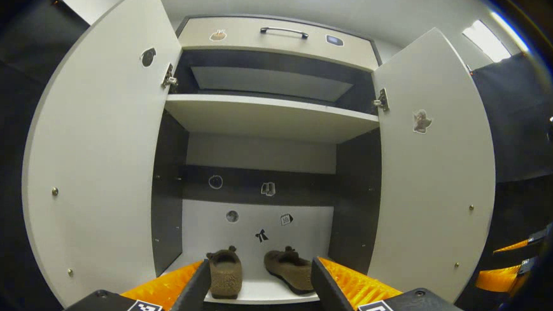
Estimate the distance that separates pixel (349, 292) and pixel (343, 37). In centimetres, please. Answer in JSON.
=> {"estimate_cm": 57.7}
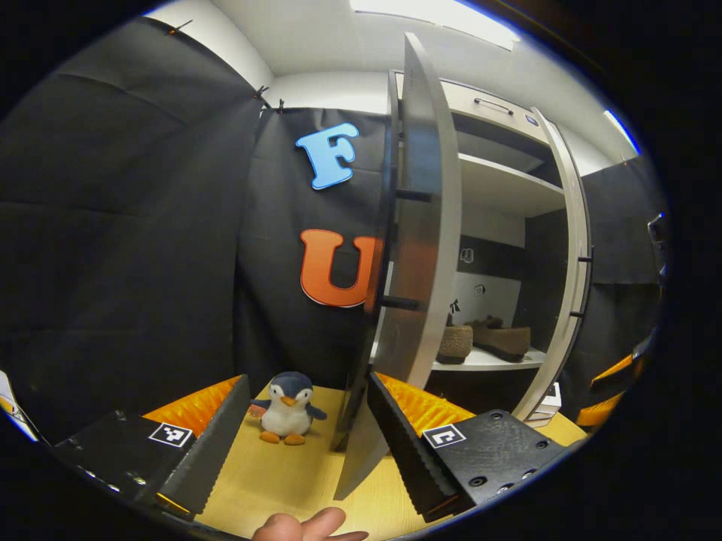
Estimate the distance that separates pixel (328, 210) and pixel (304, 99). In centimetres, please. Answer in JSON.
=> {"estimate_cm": 65.7}
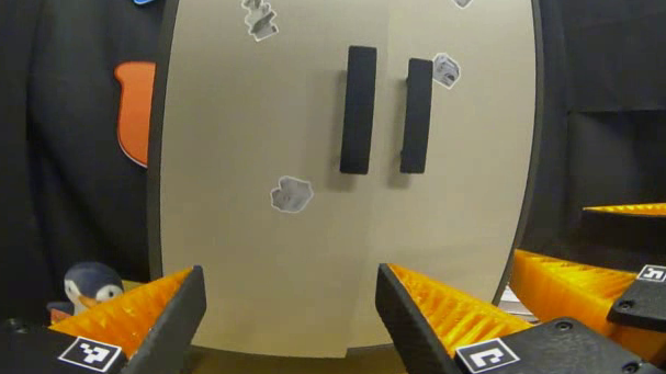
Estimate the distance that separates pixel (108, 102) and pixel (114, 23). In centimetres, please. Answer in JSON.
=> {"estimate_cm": 23.0}
